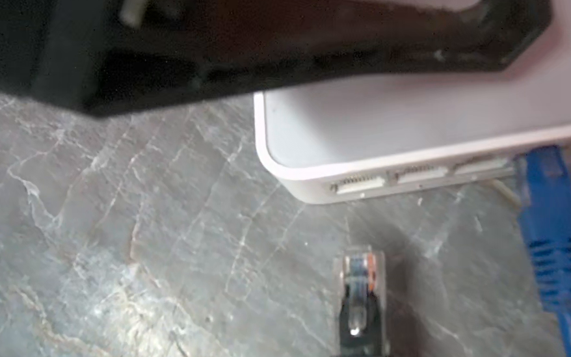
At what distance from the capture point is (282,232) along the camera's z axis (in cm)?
12.4

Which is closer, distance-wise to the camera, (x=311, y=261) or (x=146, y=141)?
(x=311, y=261)

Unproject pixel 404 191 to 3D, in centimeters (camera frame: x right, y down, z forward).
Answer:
(3.3, 0.3, 11.6)

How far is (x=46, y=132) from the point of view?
156mm

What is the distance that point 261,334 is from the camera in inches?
4.63

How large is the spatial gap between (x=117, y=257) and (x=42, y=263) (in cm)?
2.4

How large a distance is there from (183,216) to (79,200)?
3.5 centimetres

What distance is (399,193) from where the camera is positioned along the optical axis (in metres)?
0.12

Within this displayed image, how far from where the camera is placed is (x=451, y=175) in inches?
4.26

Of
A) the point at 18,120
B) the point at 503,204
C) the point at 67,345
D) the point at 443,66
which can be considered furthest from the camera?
the point at 18,120

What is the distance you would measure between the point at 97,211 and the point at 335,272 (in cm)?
7.5

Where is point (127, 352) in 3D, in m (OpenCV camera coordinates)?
(-0.042, 0.045, 0.127)

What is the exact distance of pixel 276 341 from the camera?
116 mm

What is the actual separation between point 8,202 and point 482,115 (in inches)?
5.62

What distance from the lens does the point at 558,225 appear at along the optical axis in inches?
3.44

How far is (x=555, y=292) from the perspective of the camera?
0.280 feet

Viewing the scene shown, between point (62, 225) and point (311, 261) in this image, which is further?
point (62, 225)

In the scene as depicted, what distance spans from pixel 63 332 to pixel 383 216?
0.310 ft

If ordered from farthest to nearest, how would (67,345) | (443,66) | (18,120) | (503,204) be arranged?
1. (18,120)
2. (67,345)
3. (503,204)
4. (443,66)

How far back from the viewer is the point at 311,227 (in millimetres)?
122

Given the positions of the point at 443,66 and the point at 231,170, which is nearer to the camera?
the point at 443,66

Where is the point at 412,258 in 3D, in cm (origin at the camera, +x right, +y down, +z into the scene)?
(3.4, 2.0, 11.2)
